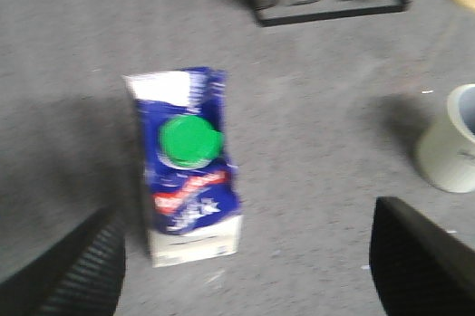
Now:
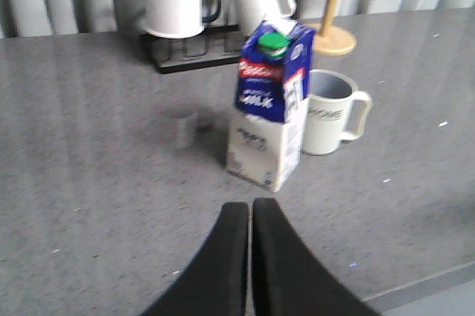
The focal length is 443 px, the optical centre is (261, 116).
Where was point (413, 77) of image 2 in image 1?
out of view
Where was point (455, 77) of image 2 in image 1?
out of view
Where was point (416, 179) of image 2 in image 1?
out of view
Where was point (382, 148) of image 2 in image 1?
out of view
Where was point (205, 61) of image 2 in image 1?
[321, 12]
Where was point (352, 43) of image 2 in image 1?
out of view
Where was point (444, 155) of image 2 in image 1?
out of view
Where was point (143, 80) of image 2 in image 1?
[239, 34]
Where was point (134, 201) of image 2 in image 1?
hidden
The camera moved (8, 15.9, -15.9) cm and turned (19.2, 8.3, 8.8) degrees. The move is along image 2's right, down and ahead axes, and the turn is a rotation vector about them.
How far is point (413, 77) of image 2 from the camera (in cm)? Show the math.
In image 1: out of view, so can't triangulate
Depth by eye ≈ 80.8 cm
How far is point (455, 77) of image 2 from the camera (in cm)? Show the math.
In image 1: out of view, so can't triangulate
Depth by eye ≈ 81.6 cm
